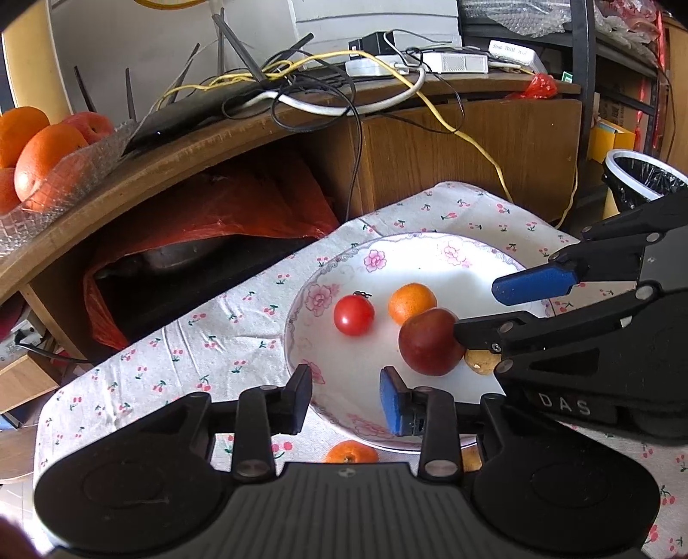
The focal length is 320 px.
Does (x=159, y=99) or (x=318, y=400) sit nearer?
(x=318, y=400)

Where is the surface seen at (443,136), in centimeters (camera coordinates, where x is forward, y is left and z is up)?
(32.5, -11.2, 18.7)

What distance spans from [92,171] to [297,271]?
21.7cm

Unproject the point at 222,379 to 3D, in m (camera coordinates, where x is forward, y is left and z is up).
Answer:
(0.217, 0.090, -0.059)

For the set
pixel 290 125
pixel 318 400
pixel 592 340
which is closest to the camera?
pixel 592 340

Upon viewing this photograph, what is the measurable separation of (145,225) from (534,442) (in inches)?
15.92

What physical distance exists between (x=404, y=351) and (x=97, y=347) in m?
0.348

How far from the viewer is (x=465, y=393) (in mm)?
178

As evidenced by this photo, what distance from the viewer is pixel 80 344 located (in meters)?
0.273

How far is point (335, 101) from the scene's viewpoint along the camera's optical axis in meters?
0.255

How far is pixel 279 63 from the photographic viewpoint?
36.1cm

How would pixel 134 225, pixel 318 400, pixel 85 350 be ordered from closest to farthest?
pixel 318 400 → pixel 85 350 → pixel 134 225

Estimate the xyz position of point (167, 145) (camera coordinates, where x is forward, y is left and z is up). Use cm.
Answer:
(26.0, 18.1, 15.3)

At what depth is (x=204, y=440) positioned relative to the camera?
7.2 centimetres

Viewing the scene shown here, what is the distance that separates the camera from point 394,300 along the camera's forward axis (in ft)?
0.702

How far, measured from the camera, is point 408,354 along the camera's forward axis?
0.599ft

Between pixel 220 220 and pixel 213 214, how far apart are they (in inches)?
0.54

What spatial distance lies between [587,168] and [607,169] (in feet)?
1.040

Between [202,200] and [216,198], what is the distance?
0.056 feet

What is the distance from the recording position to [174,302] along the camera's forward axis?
0.335 metres

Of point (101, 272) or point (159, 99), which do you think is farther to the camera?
point (159, 99)

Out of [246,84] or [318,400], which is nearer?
[318,400]

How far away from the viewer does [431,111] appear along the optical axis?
0.298 meters
